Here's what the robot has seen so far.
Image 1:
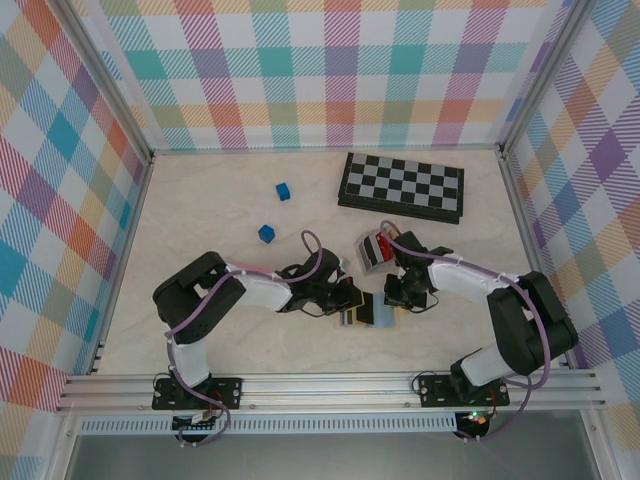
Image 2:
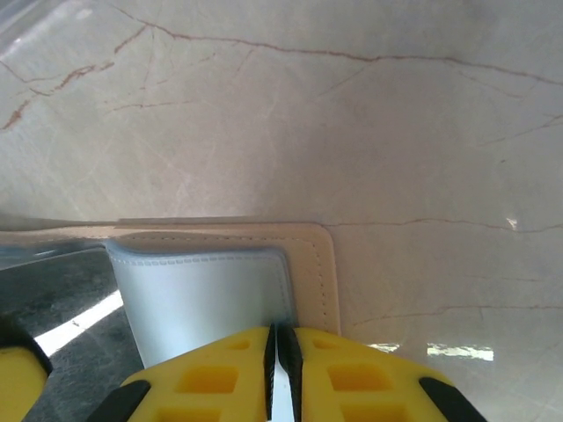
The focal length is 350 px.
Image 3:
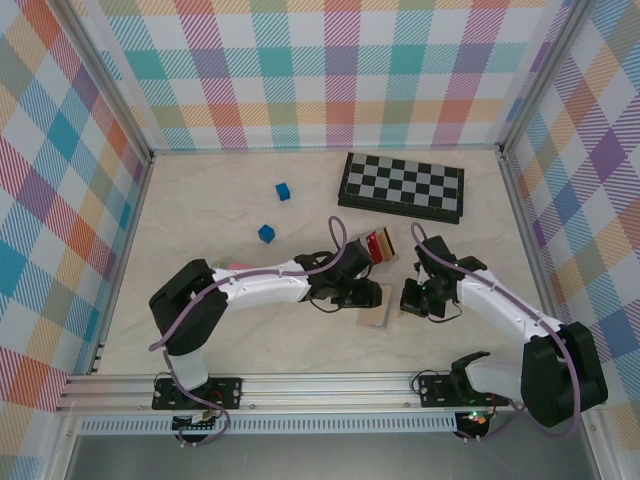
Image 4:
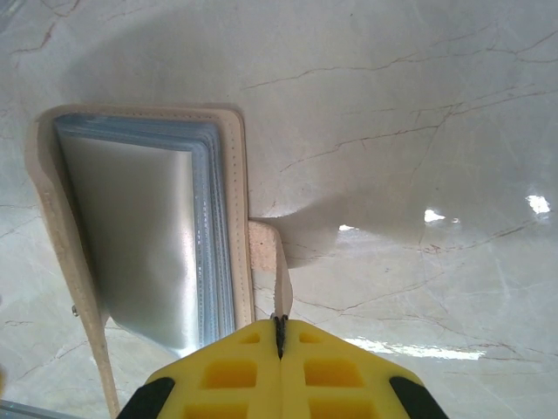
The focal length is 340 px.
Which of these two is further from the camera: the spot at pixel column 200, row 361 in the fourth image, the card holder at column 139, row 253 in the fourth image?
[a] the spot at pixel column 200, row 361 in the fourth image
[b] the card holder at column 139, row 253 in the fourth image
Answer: [b]
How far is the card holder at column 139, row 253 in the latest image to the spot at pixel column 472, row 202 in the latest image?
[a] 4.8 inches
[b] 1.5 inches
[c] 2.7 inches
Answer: [a]
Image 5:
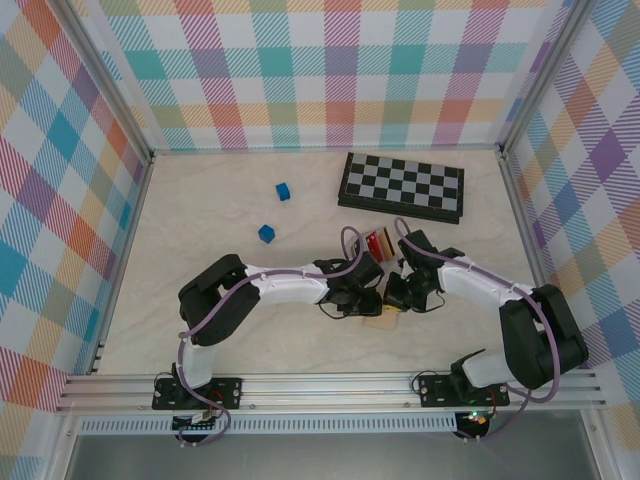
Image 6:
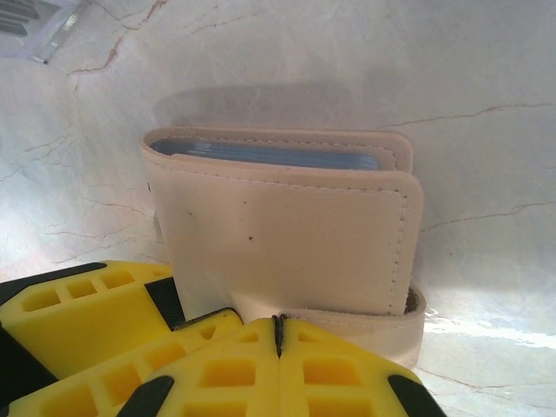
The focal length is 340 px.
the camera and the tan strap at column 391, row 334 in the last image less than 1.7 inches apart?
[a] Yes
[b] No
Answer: [b]
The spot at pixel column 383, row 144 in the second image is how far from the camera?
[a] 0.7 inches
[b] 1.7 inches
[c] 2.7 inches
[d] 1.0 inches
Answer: [c]
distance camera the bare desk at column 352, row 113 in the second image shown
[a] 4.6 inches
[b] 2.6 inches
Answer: [b]
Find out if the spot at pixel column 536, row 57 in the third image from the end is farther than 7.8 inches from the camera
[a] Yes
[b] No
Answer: [b]
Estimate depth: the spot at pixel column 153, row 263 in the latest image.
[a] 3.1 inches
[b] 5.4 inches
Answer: [b]
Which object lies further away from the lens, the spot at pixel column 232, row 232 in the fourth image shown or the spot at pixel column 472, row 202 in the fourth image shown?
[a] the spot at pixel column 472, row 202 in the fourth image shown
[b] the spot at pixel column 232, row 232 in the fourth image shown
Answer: [b]
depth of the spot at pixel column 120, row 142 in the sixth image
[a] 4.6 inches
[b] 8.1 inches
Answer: [a]
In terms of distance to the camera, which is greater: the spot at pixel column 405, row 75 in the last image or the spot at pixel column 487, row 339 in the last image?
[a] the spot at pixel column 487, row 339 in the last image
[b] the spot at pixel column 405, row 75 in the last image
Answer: [a]
